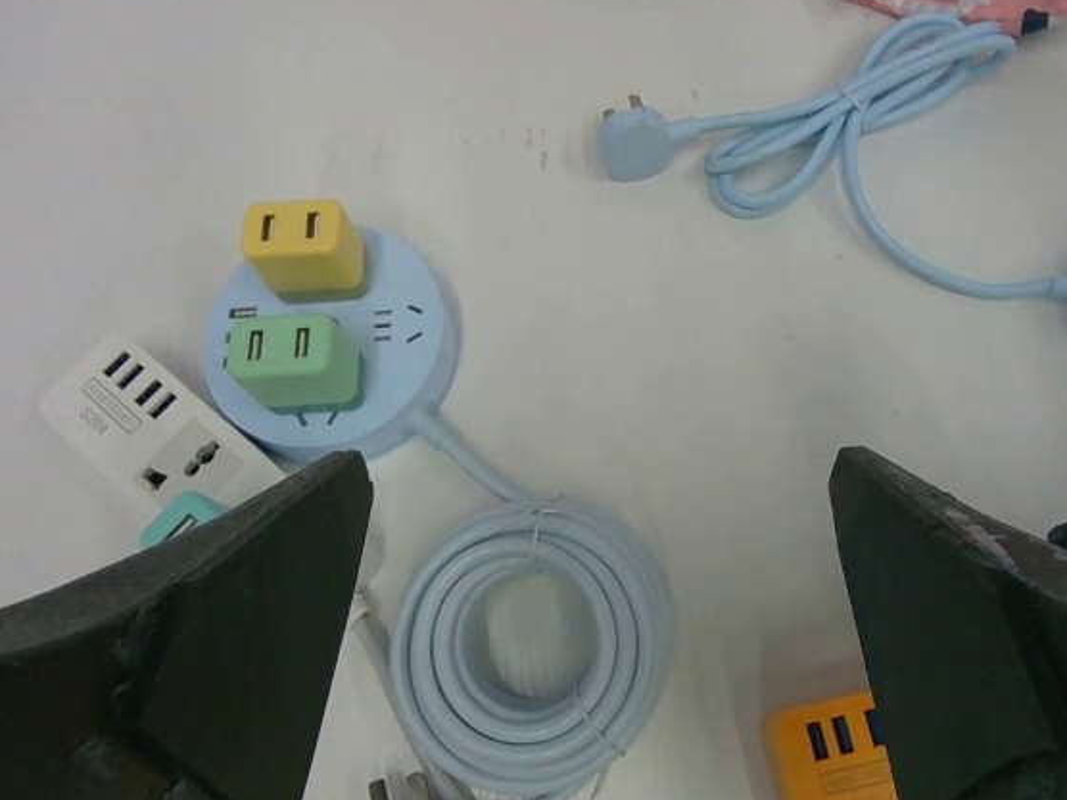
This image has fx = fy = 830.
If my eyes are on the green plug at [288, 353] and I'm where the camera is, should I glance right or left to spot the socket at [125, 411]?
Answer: left
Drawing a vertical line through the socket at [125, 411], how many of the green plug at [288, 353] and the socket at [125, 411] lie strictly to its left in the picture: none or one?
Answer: none
